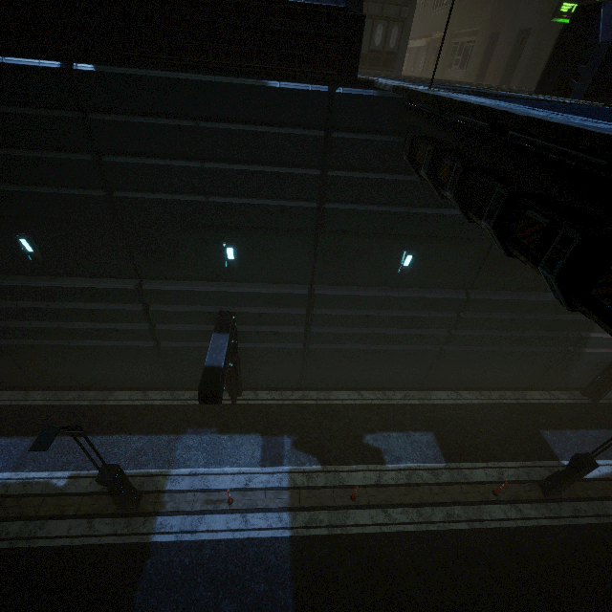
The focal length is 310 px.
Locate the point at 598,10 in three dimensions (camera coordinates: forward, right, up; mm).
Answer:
(7777, 7425, 7522)

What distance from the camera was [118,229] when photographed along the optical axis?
9.38m

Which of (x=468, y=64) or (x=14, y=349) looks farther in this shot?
(x=468, y=64)

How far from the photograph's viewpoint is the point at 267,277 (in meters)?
10.8

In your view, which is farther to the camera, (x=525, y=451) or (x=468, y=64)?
(x=468, y=64)

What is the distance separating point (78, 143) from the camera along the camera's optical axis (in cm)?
772

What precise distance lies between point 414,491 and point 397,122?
1239cm

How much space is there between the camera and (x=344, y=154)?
26.9 feet

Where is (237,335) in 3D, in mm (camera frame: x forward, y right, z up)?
(12141, -2713, -1157)

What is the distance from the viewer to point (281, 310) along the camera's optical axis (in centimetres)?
1155

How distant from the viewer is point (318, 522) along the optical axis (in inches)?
416

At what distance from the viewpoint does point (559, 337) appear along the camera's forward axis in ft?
43.4

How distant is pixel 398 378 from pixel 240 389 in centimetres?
749

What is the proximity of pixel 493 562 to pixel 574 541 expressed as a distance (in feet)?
10.7

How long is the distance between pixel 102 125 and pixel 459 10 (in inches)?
1127

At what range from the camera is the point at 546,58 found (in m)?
16.2

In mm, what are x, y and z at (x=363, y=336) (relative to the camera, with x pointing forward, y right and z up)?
(12555, 2374, -1236)

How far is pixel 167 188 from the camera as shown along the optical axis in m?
8.52

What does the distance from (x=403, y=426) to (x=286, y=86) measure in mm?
13258

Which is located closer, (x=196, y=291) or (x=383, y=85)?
(x=383, y=85)

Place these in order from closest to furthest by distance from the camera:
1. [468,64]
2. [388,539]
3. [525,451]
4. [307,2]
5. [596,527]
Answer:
[307,2] < [388,539] < [596,527] < [525,451] < [468,64]

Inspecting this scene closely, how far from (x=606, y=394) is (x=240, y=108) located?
66.1 ft

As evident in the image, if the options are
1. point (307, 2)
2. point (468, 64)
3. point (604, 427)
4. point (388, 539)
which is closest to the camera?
point (307, 2)
